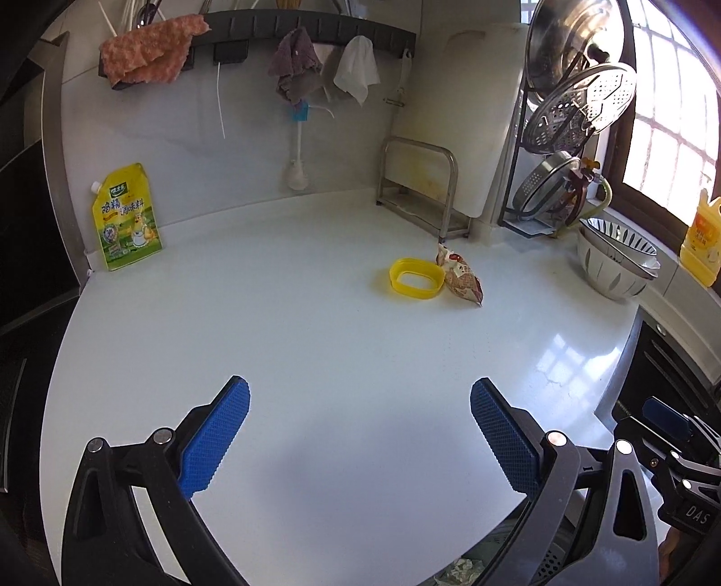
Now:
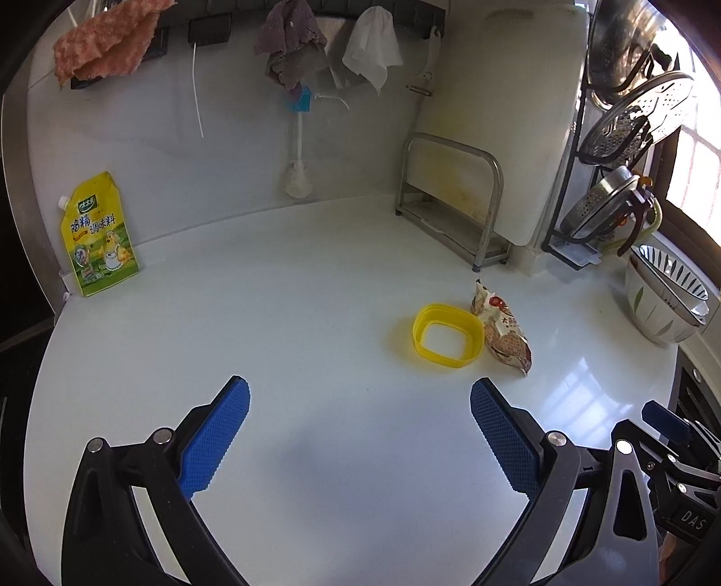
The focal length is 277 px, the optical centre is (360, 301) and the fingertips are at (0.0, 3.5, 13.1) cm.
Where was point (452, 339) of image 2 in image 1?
[420, 281]
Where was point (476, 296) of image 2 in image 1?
[438, 254]
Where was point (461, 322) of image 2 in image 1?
[427, 271]
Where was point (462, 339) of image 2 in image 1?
[428, 282]
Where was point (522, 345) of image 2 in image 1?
[473, 280]
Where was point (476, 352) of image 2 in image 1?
[439, 288]
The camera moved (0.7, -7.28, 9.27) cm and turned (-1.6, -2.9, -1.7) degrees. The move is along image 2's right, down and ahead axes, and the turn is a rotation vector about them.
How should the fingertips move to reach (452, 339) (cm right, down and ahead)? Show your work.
Same point in image 1: (420, 281)
Lens distortion: small
Corrected for the turn = (420, 281) rotated by (1.6, 2.9, 1.7) degrees = (436, 275)
Disparity in y = 275 - 339 = -64 px
Pixels from centre = 275 - 301 = -26 px
Depth = (focal length * move down - pixels from centre * move ahead) / disparity = (277 * (-7.28) - (-26) * 9.27) / (-64) = (-2016.56 - (-241.02)) / (-64) = -1775.54 / (-64) = 27.7 cm
Right of the camera ≈ 9.6 cm
Down from the camera ≈ 3.9 cm
From the fingertips = (right, down, depth) - fingertips = (9.6, 3.9, 27.7) - (0.0, 3.5, 13.1) = (9.6, 0.4, 14.6) cm
Between the fingers? no
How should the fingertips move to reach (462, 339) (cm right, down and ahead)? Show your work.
Same point in image 1: (428, 282)
Lens distortion: small
Corrected for the turn = (428, 282) rotated by (1.6, 2.9, 1.7) degrees = (444, 276)
Disparity in y = 276 - 339 = -63 px
Pixels from centre = 276 - 301 = -25 px
Depth = (focal length * move down - pixels from centre * move ahead) / disparity = (277 * (-7.28) - (-25) * 9.27) / (-63) = (-2016.56 - (-231.75)) / (-63) = -1784.81 / (-63) = 28.3 cm
Right of the camera ≈ 11.0 cm
Down from the camera ≈ 4.1 cm
From the fingertips = (right, down, depth) - fingertips = (11.0, 4.1, 28.3) - (0.0, 3.5, 13.1) = (11.0, 0.6, 15.2) cm
Between the fingers? no
